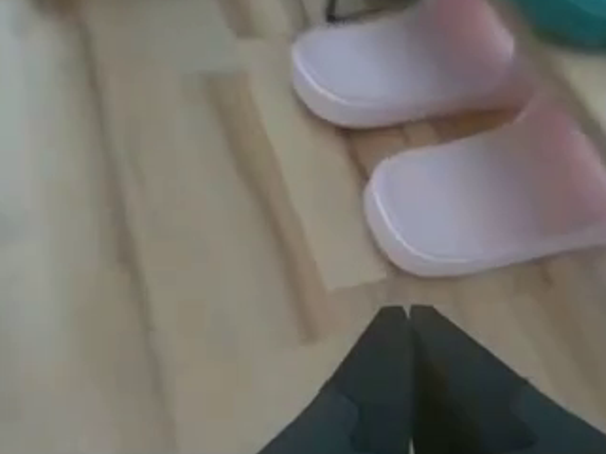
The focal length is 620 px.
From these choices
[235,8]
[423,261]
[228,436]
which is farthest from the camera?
[235,8]

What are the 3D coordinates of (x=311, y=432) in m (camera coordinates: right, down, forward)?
(0.001, 0.021, 0.063)

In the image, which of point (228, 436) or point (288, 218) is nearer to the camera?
point (228, 436)

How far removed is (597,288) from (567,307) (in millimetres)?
26

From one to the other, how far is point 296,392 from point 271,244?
83 millimetres

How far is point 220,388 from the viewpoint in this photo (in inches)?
11.48

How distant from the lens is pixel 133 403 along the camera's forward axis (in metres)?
0.283

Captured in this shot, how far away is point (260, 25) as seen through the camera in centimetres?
43.3

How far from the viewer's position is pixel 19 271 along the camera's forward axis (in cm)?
31.3

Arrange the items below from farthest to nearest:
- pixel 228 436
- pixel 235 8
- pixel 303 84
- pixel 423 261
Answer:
pixel 235 8 → pixel 303 84 → pixel 423 261 → pixel 228 436

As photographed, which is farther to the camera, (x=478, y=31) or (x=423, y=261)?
(x=478, y=31)

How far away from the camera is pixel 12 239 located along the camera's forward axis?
0.321 m

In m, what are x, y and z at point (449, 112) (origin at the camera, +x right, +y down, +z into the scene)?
(0.095, -0.073, 0.387)

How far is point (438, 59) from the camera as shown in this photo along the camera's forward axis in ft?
1.291

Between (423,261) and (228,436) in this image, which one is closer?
(228,436)

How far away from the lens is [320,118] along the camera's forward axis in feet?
1.290

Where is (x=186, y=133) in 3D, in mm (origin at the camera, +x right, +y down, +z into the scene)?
(-68, -56, 372)

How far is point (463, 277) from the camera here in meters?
0.341

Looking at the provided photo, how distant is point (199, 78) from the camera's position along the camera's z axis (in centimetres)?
39.8

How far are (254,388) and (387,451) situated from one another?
24.3cm

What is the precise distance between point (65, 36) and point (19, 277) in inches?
6.82

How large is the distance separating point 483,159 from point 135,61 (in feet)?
0.744
